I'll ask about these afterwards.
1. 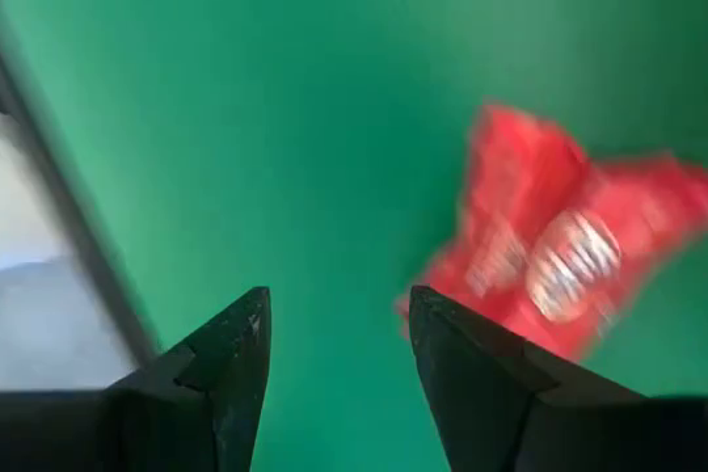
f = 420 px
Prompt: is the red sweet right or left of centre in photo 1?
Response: right

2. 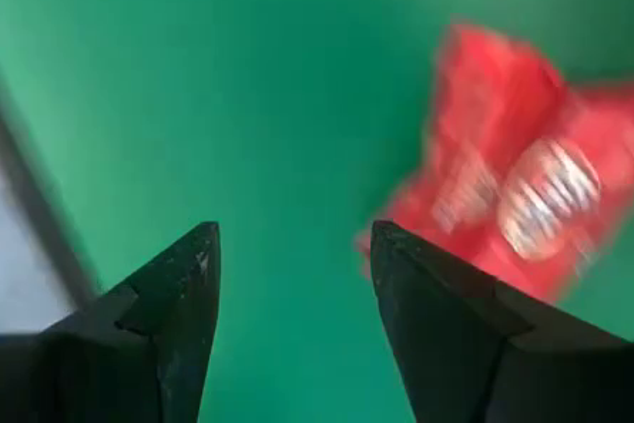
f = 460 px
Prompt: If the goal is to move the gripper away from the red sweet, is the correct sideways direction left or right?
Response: left

